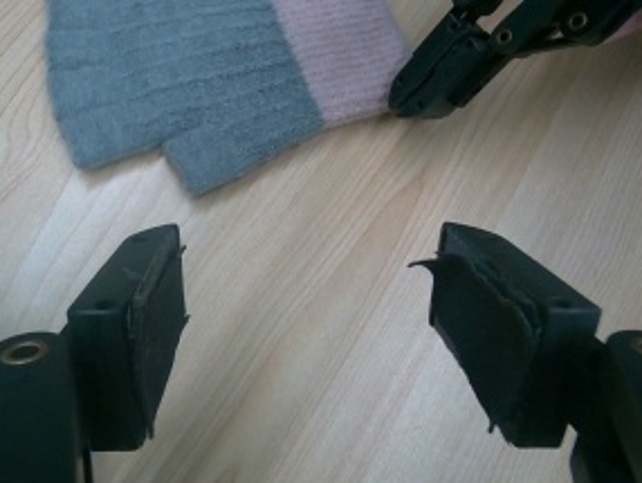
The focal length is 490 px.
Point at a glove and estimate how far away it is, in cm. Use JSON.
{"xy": [214, 79], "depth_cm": 20.9}
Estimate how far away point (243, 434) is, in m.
0.179
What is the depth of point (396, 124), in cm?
22.2
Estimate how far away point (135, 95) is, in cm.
20.7
